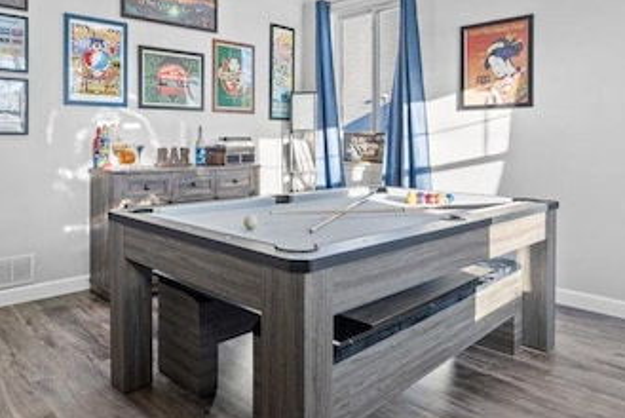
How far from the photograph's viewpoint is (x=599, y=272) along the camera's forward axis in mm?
3884

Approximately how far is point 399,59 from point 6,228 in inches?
132

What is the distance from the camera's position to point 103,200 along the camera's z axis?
11.3 ft

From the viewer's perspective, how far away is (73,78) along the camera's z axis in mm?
3400

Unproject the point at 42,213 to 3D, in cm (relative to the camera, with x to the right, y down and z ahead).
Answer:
(-192, 4, 335)

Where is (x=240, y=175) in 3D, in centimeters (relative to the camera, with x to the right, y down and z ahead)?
(-64, -29, 430)

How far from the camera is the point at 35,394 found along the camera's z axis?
2176 mm

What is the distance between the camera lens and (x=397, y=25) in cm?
472

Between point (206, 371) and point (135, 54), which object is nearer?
point (206, 371)

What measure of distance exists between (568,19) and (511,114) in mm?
728

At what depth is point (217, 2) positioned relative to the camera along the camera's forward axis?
4.38 meters

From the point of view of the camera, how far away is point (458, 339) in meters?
2.39

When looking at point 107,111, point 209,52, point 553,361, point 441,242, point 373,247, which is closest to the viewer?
point 373,247

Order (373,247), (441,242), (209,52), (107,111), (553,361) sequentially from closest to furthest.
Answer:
(373,247)
(441,242)
(553,361)
(107,111)
(209,52)

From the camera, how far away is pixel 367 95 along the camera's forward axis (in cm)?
502

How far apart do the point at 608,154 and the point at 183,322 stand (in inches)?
118

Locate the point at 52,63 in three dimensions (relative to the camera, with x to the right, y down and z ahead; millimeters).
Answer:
(-1856, -1031, 3262)

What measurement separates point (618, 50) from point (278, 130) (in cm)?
278

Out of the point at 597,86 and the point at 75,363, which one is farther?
the point at 597,86

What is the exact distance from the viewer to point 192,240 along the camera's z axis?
5.90 feet

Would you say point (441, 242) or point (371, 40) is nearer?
point (441, 242)

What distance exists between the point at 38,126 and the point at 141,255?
5.99 ft

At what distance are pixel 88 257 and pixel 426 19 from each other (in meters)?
3.36
